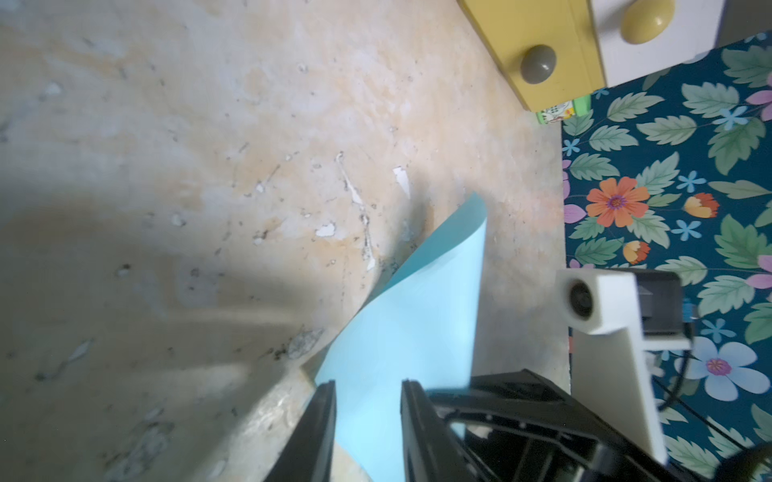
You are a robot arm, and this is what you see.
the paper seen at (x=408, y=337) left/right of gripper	right
